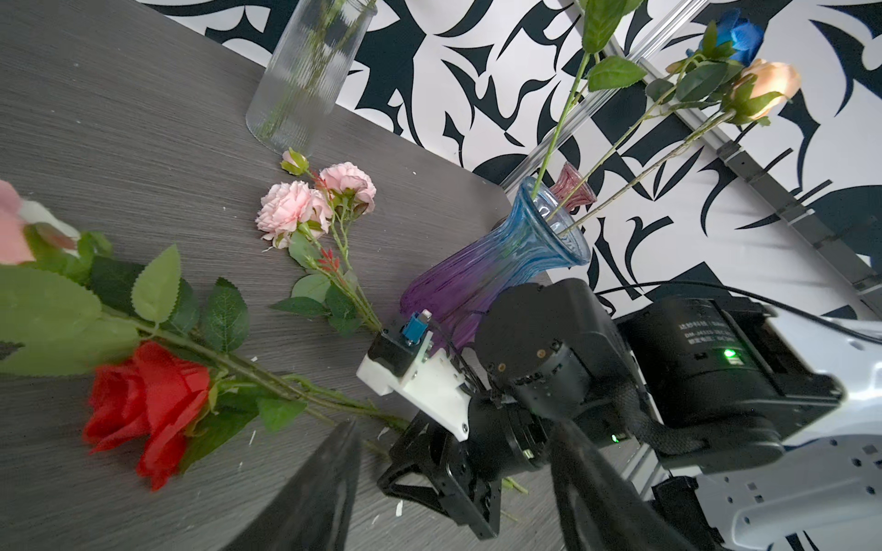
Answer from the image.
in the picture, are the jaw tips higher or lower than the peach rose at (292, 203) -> lower
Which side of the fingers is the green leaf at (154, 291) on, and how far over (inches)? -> left: 7.2
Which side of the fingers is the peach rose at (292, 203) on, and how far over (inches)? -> left: 6.3
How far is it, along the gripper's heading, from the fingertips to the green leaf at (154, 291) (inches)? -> 4.1
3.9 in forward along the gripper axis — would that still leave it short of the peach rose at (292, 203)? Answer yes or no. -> yes
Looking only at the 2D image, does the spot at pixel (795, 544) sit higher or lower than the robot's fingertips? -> lower
